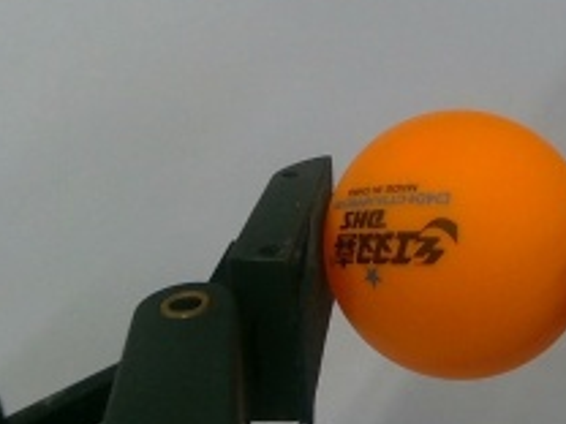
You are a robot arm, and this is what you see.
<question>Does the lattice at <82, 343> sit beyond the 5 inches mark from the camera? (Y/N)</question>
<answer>Not in the image.</answer>
<question>Can you tell me which is farther away, pixel <390, 80> or pixel <529, 161>?</question>
<answer>Pixel <390, 80>.</answer>
<question>how much further is pixel <420, 327> than pixel <197, 403> from the cam
I need it in inches.</question>
<answer>0.9 inches.</answer>
<question>Where along the depth axis is the ball at <461, 245>, counting from the camera? I need it in inches.</question>
<answer>3.1 inches.</answer>
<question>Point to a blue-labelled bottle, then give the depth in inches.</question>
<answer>Not found.</answer>
